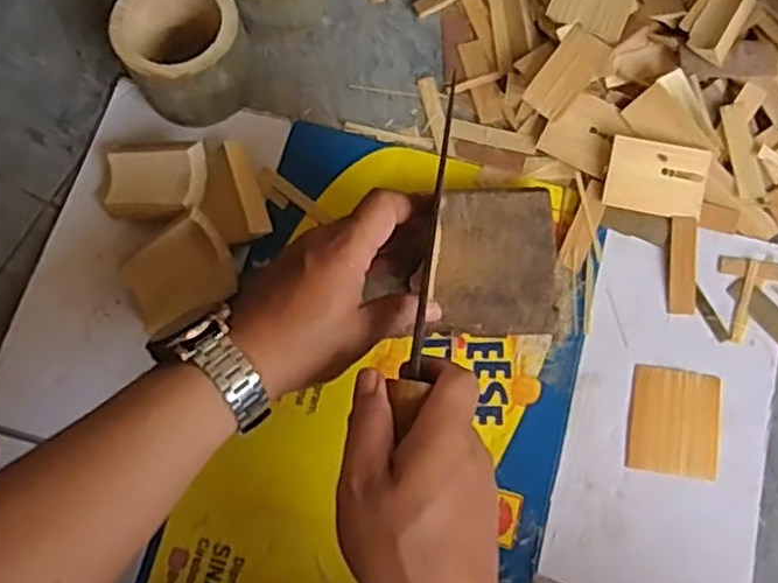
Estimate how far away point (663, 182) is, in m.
0.563
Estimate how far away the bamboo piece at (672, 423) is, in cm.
52.9
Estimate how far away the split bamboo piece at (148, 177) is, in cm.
54.4
